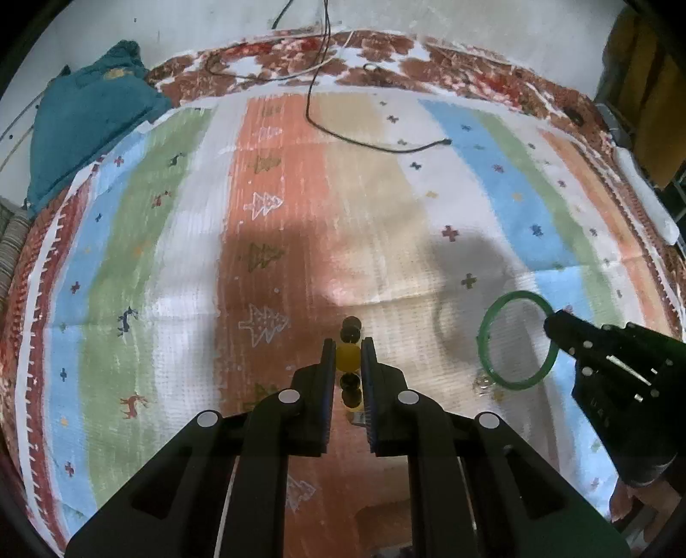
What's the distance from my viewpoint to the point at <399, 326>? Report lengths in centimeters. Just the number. 21.4
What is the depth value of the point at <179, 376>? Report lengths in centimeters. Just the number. 17.4
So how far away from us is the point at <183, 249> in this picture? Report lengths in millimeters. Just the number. 224
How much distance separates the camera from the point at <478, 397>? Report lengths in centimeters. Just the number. 18.9
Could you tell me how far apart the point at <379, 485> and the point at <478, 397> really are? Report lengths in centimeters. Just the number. 10.8
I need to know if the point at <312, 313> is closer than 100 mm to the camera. No
